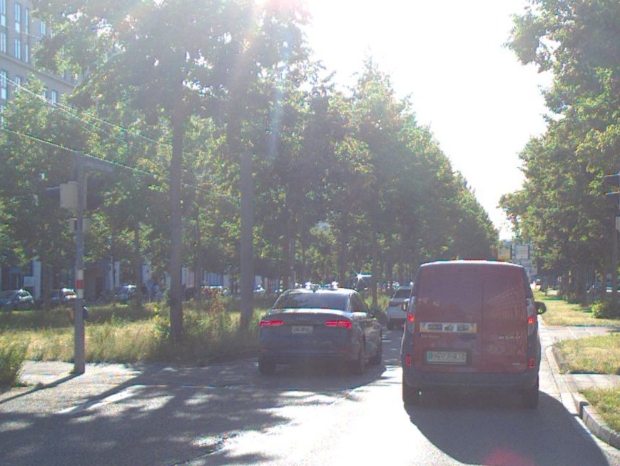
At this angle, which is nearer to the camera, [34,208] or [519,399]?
[519,399]

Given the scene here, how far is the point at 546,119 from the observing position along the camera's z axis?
5236 cm

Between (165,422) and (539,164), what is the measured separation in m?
40.3

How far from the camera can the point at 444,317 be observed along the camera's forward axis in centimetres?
1363

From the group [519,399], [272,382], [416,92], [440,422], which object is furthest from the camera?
[416,92]

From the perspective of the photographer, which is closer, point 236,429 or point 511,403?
point 236,429

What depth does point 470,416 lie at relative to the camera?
13262 millimetres

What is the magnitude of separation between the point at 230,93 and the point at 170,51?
3338 mm

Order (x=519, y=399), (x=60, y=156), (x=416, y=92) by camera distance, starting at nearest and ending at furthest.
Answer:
(x=519, y=399) → (x=60, y=156) → (x=416, y=92)

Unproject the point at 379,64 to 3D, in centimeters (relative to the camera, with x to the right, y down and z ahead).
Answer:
(323, -733, 5313)

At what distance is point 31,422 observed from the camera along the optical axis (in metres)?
12.6

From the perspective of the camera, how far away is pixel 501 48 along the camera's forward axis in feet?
75.7

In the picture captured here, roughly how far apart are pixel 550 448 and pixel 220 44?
45.3ft

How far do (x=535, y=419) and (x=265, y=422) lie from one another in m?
3.10

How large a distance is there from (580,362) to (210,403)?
831 cm

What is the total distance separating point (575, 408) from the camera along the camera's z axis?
14.1 m

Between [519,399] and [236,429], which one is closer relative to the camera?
[236,429]

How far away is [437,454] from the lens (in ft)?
34.4

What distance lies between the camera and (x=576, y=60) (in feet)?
68.4

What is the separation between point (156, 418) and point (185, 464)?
10.4 feet

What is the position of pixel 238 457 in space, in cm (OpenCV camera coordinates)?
(-61, 185, 1008)

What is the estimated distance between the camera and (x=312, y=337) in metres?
18.0

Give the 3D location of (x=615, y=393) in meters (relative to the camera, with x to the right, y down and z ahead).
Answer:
(3.96, 1.98, 14.61)
